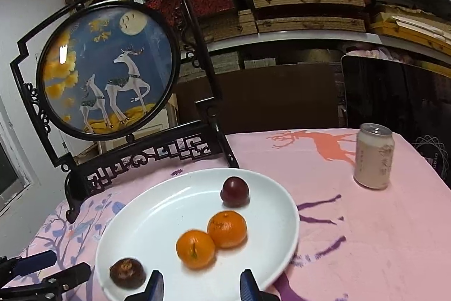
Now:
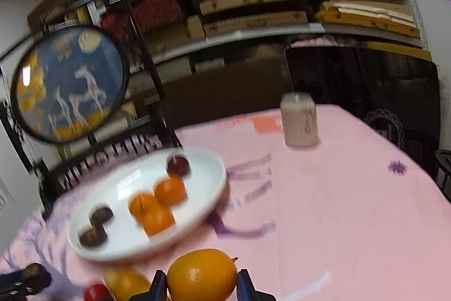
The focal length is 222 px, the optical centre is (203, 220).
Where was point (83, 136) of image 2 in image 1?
[119, 131]
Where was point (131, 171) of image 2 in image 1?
[177, 187]
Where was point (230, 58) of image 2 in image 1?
[282, 58]
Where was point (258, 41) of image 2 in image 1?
[312, 44]
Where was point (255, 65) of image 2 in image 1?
[308, 69]
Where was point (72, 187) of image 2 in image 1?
[103, 186]
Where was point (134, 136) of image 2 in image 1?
[179, 140]
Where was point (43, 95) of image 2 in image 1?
[75, 80]
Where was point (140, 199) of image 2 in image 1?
[194, 243]
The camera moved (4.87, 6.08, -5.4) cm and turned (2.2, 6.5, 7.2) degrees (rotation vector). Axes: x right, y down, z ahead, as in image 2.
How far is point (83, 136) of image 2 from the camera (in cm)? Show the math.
Same point in image 1: (119, 131)
Lens distortion: too large to triangulate
Depth by eye ≈ 44.6 cm
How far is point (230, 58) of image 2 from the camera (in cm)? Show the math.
Same point in image 1: (282, 58)
Lens distortion: too large to triangulate
Depth by eye ≈ 94.7 cm
